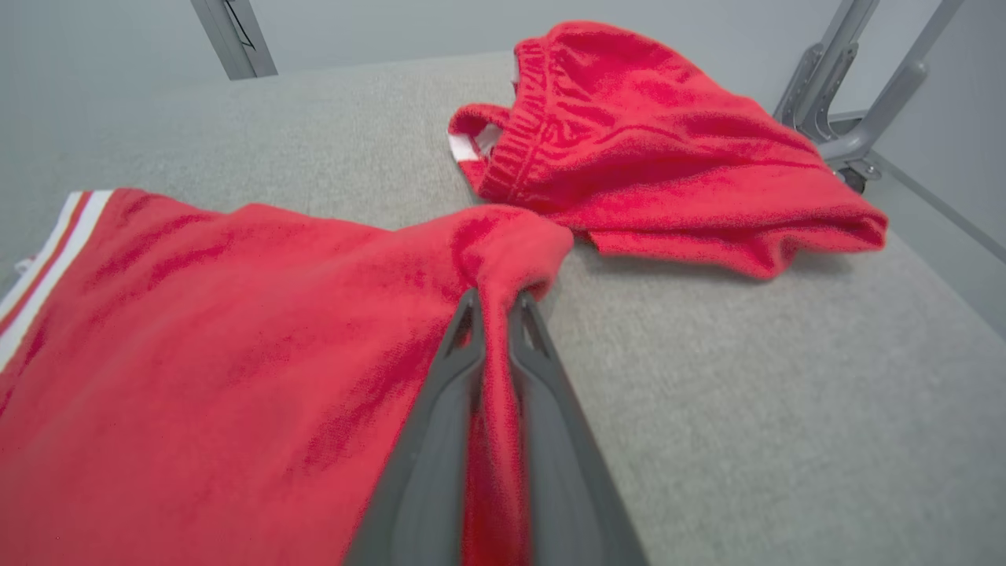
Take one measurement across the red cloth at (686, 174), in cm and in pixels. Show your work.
True size: about 15.5 cm
Endpoints: (516, 94), (850, 251)
Size in pixels = sqrt((850 - 516)^2 + (251 - 94)^2) = 369 px
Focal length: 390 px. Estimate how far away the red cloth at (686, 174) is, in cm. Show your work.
Distance from the camera = focal length * true size / size in pixels = 390 * 15.5 / 369 = 16.4 cm
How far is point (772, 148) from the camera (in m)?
0.175
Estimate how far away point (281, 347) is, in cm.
12.0
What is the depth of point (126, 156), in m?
0.230
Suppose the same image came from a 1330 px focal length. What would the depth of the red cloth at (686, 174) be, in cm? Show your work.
Distance from the camera = focal length * true size / size in pixels = 1330 * 15.5 / 369 = 55.9 cm
